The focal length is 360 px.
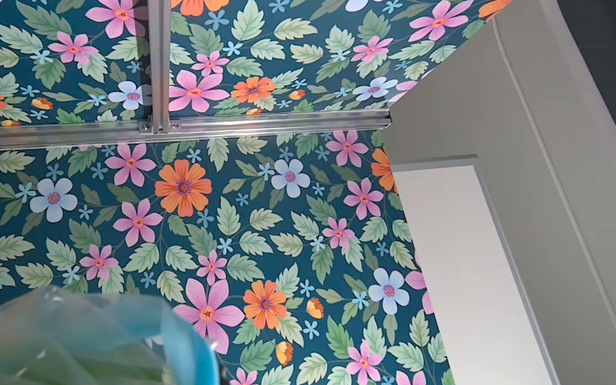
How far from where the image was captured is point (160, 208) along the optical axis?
0.701 metres

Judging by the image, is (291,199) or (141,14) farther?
(291,199)

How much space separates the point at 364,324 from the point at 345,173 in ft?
1.035

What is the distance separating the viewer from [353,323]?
2.601 ft

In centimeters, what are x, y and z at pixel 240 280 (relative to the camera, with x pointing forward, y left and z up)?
(72.7, 14.3, -17.0)

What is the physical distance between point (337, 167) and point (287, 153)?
123 mm

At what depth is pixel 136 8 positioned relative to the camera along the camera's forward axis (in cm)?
46.3

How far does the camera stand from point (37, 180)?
0.618 meters

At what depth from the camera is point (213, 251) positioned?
72.2cm

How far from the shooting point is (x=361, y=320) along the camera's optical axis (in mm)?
801

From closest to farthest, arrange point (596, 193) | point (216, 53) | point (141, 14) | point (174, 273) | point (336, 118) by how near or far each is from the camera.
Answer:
1. point (141, 14)
2. point (216, 53)
3. point (174, 273)
4. point (336, 118)
5. point (596, 193)

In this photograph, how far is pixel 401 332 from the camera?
0.828 m

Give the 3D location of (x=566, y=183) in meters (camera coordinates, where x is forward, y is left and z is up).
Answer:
(1.636, -0.924, 0.031)

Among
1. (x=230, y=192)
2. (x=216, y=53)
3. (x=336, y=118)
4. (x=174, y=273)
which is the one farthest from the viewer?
(x=336, y=118)

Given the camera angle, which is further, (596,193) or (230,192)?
(596,193)

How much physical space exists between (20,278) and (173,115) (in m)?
0.419

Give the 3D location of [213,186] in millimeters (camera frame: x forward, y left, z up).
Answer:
(761, 208, 12)

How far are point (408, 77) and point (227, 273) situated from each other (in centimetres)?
55.1

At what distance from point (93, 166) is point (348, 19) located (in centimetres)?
54.7

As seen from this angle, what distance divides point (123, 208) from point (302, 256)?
38.8 centimetres

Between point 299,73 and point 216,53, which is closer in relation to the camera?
point 216,53

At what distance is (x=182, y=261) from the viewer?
69.1 centimetres

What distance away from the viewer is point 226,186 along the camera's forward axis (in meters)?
0.773
